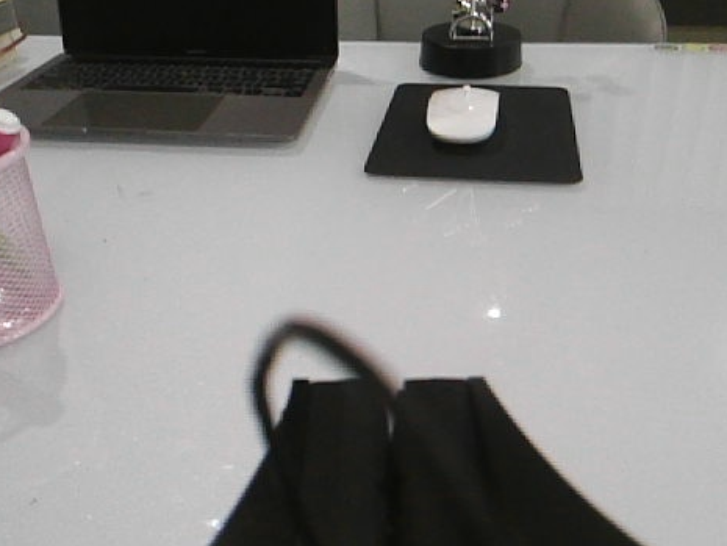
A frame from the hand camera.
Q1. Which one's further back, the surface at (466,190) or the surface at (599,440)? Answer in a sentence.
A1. I think the surface at (466,190).

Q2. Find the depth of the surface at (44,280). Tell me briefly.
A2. About 435 millimetres.

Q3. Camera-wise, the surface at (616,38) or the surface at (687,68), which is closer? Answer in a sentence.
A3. Pretty sure it's the surface at (687,68).

